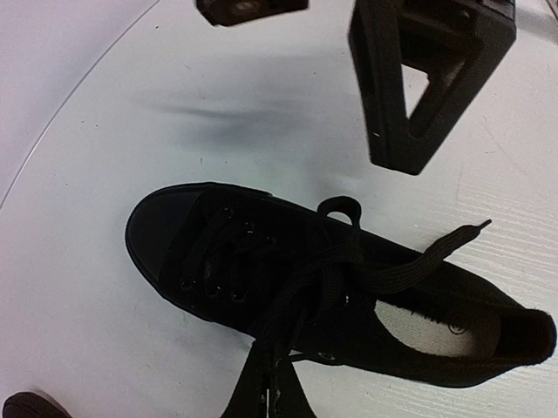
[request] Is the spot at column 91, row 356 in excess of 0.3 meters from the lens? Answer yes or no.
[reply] no
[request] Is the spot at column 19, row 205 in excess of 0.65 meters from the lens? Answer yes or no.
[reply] no
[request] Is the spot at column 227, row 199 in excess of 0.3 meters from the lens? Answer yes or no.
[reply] no
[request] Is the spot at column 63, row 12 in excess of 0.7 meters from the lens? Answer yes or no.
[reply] no
